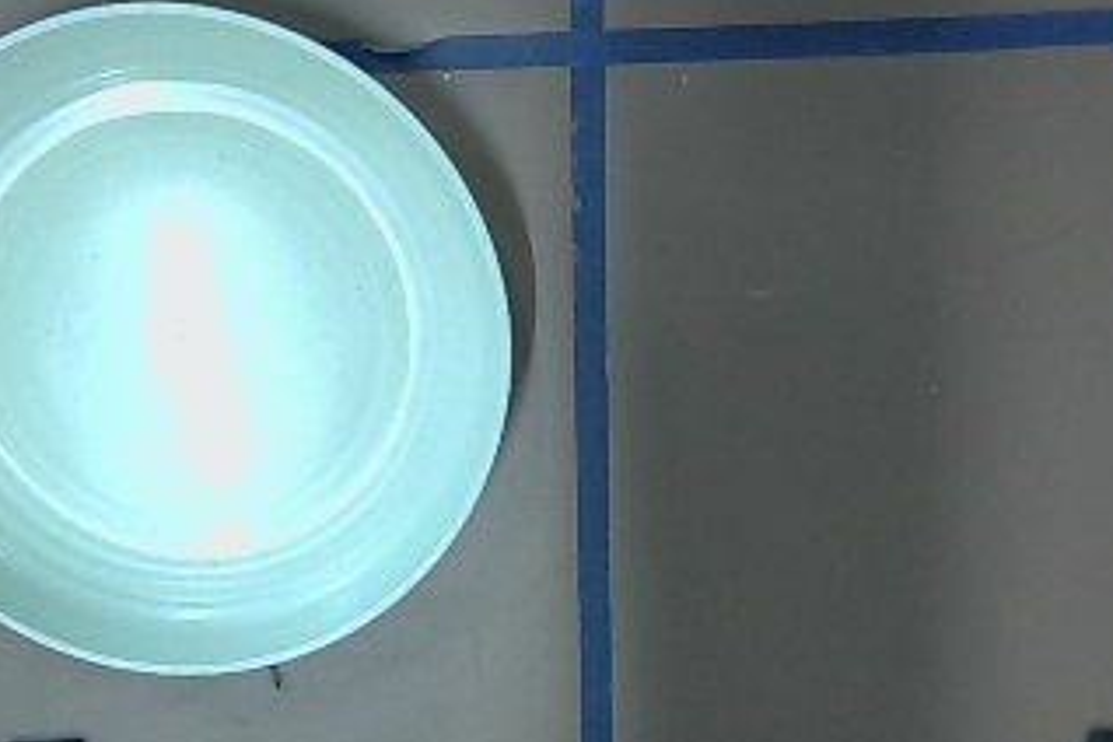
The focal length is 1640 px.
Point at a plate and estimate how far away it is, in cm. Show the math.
Position in the image: (173, 337)
Endpoints: (168, 5), (168, 673)
Size in pixels = 673 - 5 = 668 px
Physical size ≈ 19.6 cm
Depth = focal length * physical size / size in pixels = 1640 * 19.6 / 668 = 48.1 cm
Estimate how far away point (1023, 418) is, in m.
0.49
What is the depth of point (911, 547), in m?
0.50
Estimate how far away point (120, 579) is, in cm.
49.9
